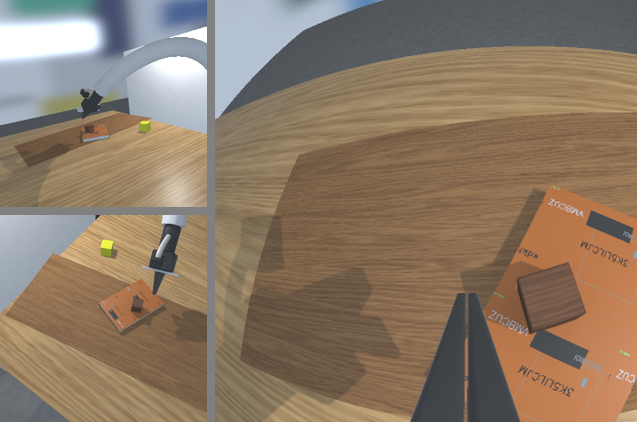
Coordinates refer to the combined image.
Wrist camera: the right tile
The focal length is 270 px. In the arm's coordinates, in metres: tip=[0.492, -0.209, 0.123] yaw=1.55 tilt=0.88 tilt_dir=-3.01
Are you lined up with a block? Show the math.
Block: pixel (549, 298)
Going straight down, the gripper lands at: (489, 329)
Offset right in the image ≈ 0.038 m
Offset up in the image ≈ 0.013 m
Image right, in the arm's axes = (cos(yaw), sin(yaw)) = (cos(1.55), sin(1.55)) = (0.021, 1.000)
Image up, in the arm's axes = (-sin(yaw), cos(yaw)) = (-1.000, 0.021)
Move = offset right × image right + offset up × image up = 0.038 × (0.021, 1.000) + 0.013 × (-1.000, 0.021) = (-0.012, 0.038) m
New position = tip + move = (0.492, -0.209) + (-0.012, 0.038) = (0.480, -0.171) m
Length of the move = √((-0.012)² + 0.038²) = 0.040 m
Lined up (within 0.02 m)? 0.040 ≥ 0.02, so no
